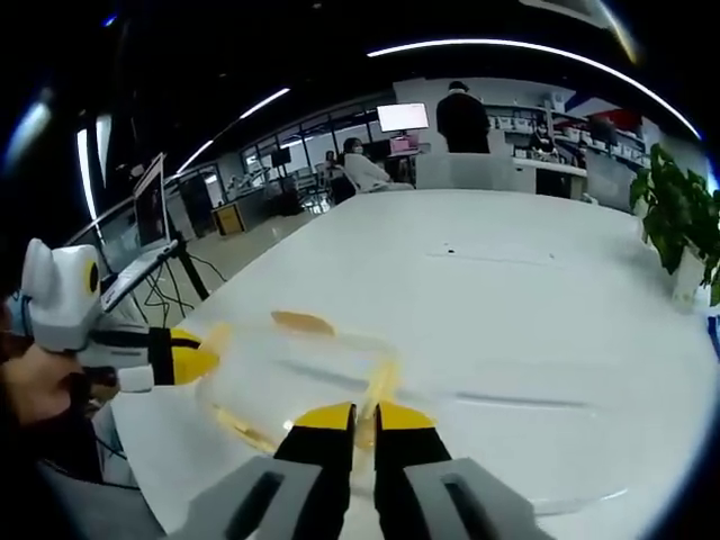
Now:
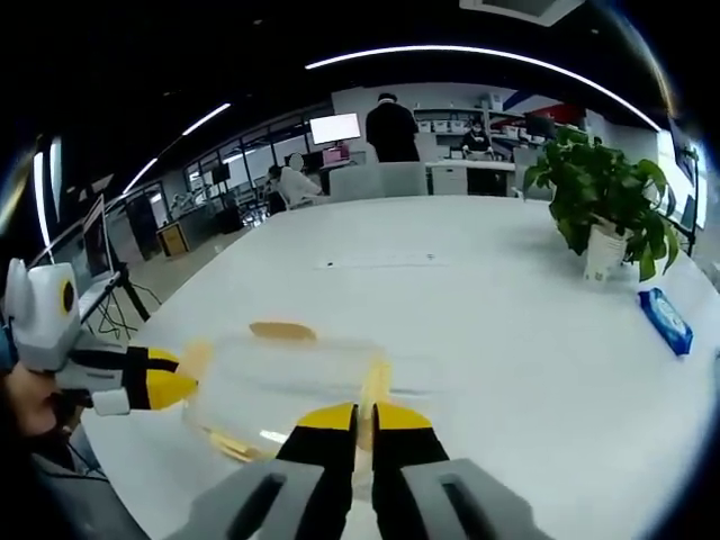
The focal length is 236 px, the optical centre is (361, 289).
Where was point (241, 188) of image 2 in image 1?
[300, 173]
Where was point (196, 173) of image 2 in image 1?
[253, 157]
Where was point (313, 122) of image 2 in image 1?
[380, 109]
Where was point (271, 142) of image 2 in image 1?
[332, 129]
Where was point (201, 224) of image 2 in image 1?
[259, 206]
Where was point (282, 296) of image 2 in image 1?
[403, 284]
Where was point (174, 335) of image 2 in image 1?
[250, 321]
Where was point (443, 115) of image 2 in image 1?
[506, 112]
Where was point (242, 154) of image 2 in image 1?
[301, 140]
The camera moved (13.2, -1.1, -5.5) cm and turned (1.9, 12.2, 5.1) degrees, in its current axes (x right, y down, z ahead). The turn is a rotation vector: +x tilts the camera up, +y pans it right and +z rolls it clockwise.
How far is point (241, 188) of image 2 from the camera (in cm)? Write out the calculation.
In image 1: (300, 173)
Lens distortion: too large to triangulate
Estimated depth: about 403.7 cm
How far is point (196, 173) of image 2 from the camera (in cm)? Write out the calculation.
In image 1: (253, 157)
Lens distortion: too large to triangulate
Estimated depth: about 392.2 cm
